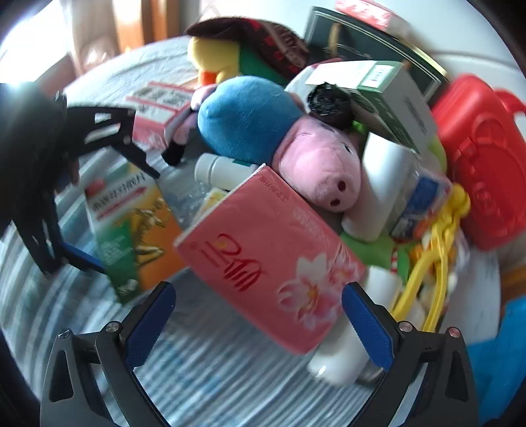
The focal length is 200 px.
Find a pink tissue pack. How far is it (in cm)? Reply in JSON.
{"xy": [262, 246], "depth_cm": 12.6}
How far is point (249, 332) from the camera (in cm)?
16.0
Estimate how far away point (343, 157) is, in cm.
14.9
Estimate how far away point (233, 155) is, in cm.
18.4
